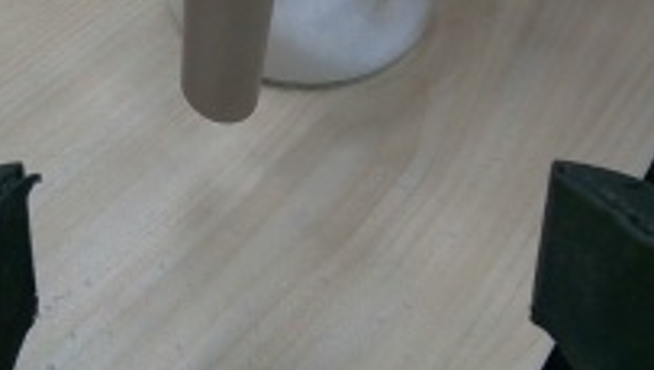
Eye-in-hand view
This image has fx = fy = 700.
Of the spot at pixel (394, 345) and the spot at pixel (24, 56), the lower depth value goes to the spot at pixel (394, 345).
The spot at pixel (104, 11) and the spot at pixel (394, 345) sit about 12.7 cm from each other.
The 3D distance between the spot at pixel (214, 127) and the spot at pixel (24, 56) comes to 5.9 cm.
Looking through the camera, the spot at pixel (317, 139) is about 18.6 cm away.
